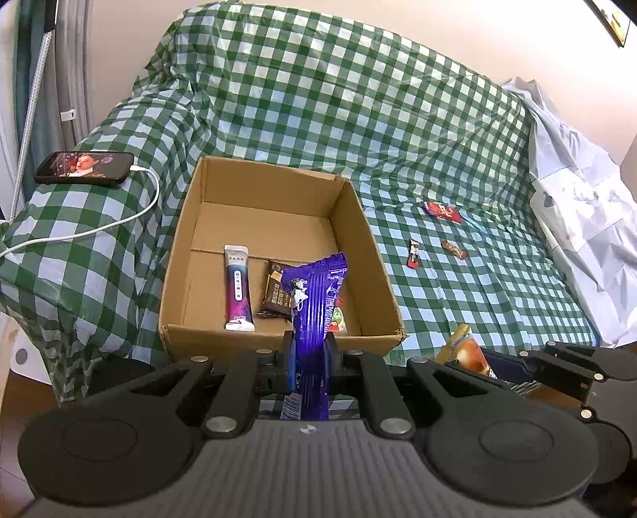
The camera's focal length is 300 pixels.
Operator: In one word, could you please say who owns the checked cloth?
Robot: Unknown
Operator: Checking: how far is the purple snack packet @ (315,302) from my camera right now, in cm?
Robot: The depth is 15.0 centimeters.
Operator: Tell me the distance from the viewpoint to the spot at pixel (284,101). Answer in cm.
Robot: 71.3 centimeters.
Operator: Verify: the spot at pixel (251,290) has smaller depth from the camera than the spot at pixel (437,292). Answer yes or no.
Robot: yes
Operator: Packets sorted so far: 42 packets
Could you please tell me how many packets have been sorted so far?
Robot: So far, 42 packets have been sorted.
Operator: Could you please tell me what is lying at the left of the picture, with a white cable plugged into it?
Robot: It is a smartphone.
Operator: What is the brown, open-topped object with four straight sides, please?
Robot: It is a cardboard box.
